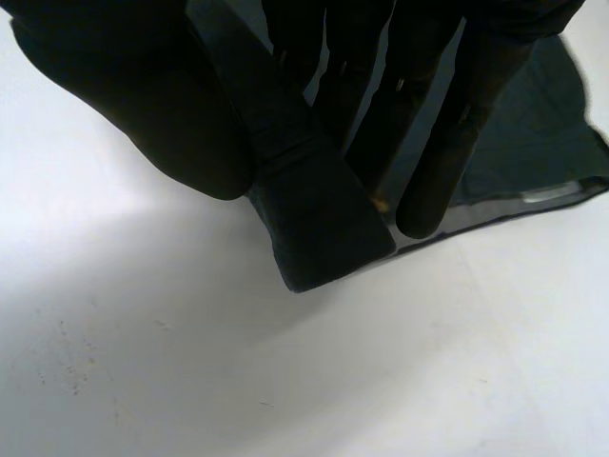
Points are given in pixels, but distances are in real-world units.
The point at (533,393) and the point at (75,173) sit about 30.6 cm from each other.
Taking depth into account, the point at (175,418) and the point at (393,327) are 12.7 cm apart.
Measured from the camera, the point at (568,363) is 26.3 cm away.
From the point at (526,408) to the point at (245,240) it is 20.7 cm.
In the depth comparison of the point at (75,173) and the point at (526,408), the closer one is the point at (75,173).
The camera is separated from the point at (175,418) by 17.2 cm.
Between the point at (533,393) and the point at (245,240), the one that lies farther from the camera is the point at (533,393).
